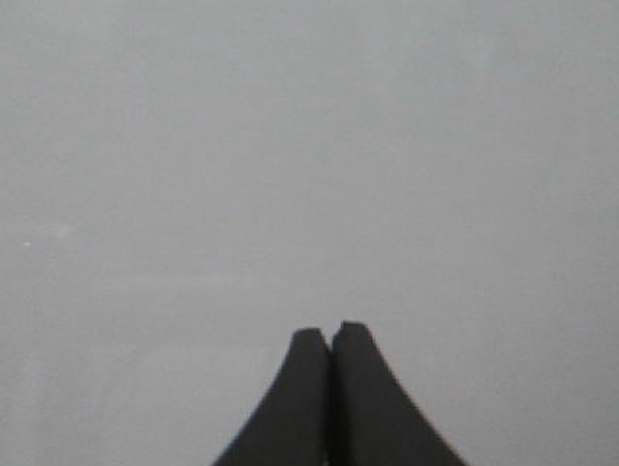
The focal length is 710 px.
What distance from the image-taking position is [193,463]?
292 mm

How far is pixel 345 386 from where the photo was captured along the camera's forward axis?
9.4 centimetres

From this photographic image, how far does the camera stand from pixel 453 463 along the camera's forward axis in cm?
7.8

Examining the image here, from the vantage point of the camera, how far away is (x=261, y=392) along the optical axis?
29.0 centimetres

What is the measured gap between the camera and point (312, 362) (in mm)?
101

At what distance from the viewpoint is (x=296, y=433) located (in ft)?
0.274

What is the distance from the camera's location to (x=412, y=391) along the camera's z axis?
28.5 cm

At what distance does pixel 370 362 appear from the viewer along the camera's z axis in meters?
0.102
